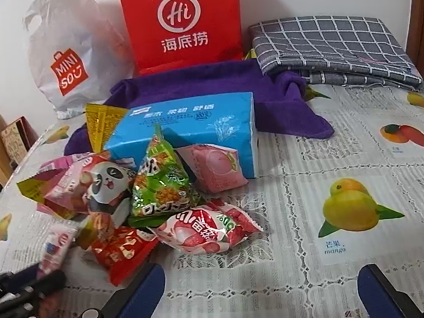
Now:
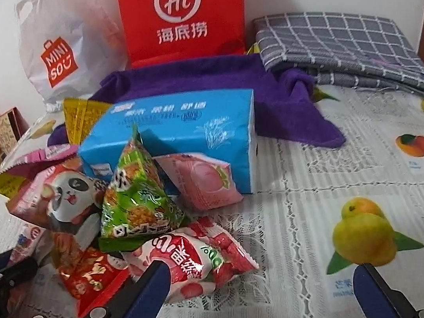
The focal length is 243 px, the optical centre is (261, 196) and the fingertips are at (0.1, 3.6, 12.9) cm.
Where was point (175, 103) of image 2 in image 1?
[187, 106]
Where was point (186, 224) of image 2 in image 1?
[202, 203]
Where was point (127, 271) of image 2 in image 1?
[155, 241]
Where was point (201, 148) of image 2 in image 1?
[213, 140]
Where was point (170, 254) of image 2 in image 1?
[191, 224]
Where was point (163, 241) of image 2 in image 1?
[185, 215]
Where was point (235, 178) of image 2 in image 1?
[242, 164]
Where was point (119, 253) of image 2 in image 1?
[146, 228]
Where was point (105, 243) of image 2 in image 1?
[134, 221]
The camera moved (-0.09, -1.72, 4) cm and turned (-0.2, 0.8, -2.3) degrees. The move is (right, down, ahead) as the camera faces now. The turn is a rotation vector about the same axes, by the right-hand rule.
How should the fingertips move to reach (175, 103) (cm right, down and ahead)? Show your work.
Same point in image 1: (187, 106)
Lens distortion: too large to triangulate
Depth by eye ≈ 19.3 cm
Right of the camera ≈ -7.6 cm
Down from the camera ≈ -8.2 cm
Offset = (right, down, depth) − fingertips = (-7.6, -8.2, 19.3) − (0.1, 3.6, 12.9) = (-7.7, -11.8, 6.4) cm
Between the fingers? no
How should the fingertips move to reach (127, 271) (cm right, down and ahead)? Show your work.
Same point in image 1: (155, 241)
Lens distortion: too large to triangulate
Depth by eye ≈ 13.5 cm
Right of the camera ≈ -8.7 cm
Down from the camera ≈ 4.8 cm
Offset = (right, down, depth) − fingertips = (-8.7, 4.8, 13.5) − (0.1, 3.6, 12.9) = (-8.8, 1.2, 0.6) cm
Between the fingers? no
